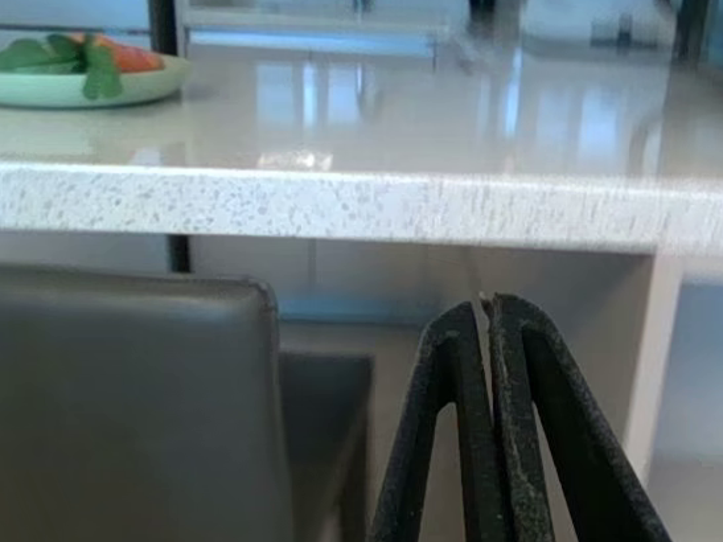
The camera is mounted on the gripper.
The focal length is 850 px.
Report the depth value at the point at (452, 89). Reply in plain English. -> In camera coordinates, the point at (452, 89) has a depth of 0.83 m.
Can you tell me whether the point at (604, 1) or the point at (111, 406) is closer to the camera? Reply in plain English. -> Between the point at (604, 1) and the point at (111, 406), the one that comes first in depth is the point at (111, 406).
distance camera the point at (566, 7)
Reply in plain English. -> The point at (566, 7) appears at a camera distance of 2.24 m.
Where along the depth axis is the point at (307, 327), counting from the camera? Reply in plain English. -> From where the picture was taken, the point at (307, 327) is about 2.56 m away.
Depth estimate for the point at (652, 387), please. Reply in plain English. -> The distance from the camera to the point at (652, 387) is 0.55 m.
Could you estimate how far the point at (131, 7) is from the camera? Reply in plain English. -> The camera depth at the point at (131, 7) is 2.26 m.
